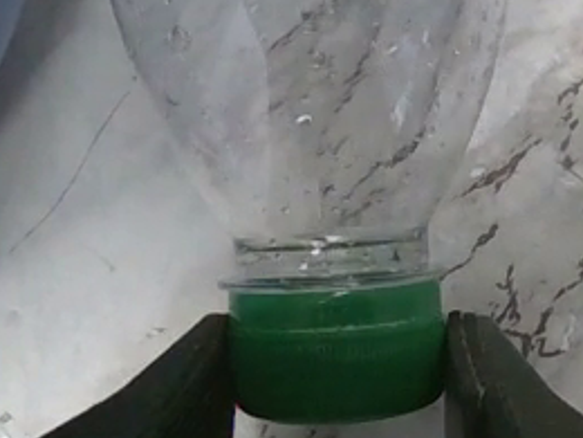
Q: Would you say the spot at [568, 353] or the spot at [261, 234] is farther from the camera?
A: spot at [568, 353]
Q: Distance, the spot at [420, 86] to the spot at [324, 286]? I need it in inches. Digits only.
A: 1.2
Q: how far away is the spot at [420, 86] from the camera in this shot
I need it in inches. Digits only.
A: 5.3
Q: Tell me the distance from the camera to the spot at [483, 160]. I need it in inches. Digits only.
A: 6.6
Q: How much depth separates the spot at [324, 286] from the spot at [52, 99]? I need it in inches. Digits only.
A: 1.9
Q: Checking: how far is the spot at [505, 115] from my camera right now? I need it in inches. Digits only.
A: 6.6
